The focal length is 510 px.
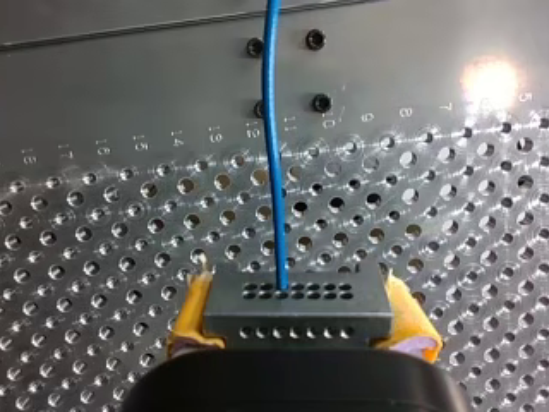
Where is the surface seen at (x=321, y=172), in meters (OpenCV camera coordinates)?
(0.025, -0.018, 0.276)

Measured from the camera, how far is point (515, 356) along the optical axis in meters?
0.296

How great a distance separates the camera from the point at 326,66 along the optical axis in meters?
0.263

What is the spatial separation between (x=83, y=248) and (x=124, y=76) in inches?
3.81

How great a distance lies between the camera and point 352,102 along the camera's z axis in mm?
267

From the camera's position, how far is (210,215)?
0.284m

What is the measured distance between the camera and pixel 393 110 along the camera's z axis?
10.52 inches

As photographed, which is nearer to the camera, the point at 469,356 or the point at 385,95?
the point at 385,95

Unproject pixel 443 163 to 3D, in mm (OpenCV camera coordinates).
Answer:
(90, -22, 272)

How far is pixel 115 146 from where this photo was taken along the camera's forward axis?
0.909 ft

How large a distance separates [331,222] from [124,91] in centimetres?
12.8

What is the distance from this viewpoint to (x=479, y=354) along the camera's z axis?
0.297 m

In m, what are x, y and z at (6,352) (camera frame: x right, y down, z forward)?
(-0.157, 0.086, 0.307)

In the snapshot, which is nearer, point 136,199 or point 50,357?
point 136,199

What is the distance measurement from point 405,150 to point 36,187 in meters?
0.199

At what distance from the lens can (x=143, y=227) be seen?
0.287 m

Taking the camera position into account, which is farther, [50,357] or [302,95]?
[50,357]

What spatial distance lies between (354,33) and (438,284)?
143 millimetres

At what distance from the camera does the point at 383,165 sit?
274 mm

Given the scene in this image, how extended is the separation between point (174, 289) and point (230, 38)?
5.55 inches

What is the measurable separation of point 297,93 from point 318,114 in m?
0.015
